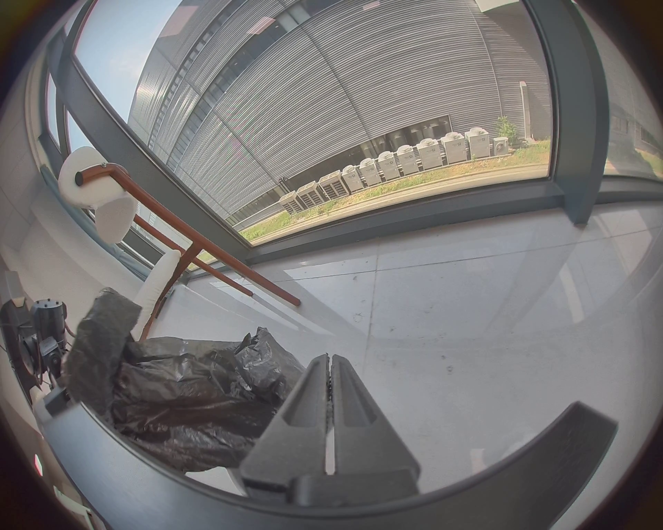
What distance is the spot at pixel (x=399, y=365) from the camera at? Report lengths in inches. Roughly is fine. The depth is 14 inches.
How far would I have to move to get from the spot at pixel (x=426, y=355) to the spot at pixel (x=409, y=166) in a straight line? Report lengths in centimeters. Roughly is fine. The distance is about 52 centimeters.
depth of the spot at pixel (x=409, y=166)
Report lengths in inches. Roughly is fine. Around 19 inches.
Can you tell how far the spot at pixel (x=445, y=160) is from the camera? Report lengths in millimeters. Roughly 427 millimeters from the viewpoint.
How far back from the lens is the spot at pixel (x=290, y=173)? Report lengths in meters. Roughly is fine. Roughly 0.60 meters from the viewpoint.
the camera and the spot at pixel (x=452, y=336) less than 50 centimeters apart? Yes
